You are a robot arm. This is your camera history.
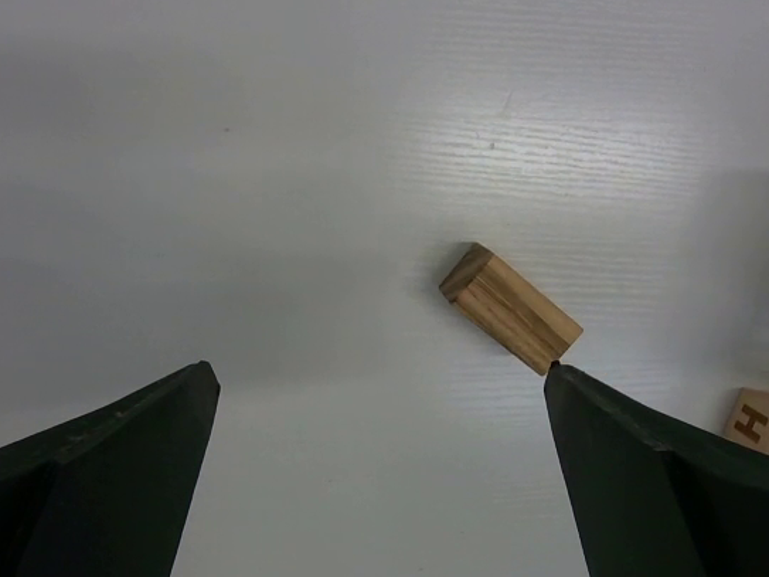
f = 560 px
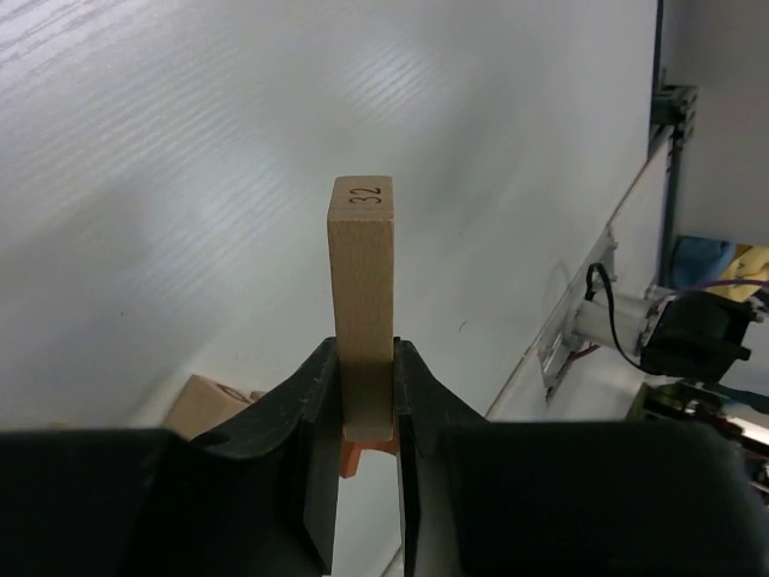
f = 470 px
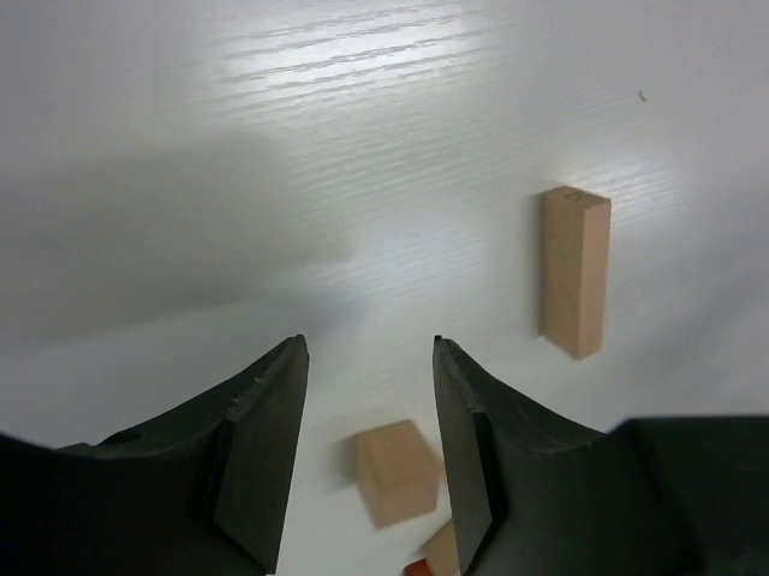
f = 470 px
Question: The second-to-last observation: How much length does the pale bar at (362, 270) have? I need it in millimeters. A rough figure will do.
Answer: about 74 mm

